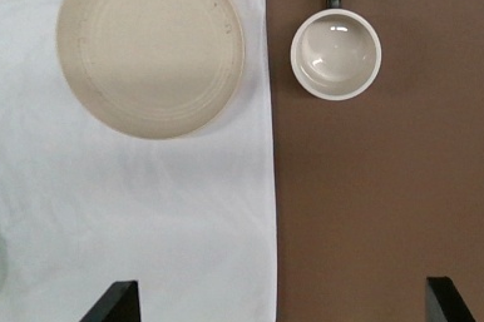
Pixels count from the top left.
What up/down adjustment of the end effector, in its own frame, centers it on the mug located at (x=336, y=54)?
up by 78 millimeters
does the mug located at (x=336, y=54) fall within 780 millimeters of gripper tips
yes
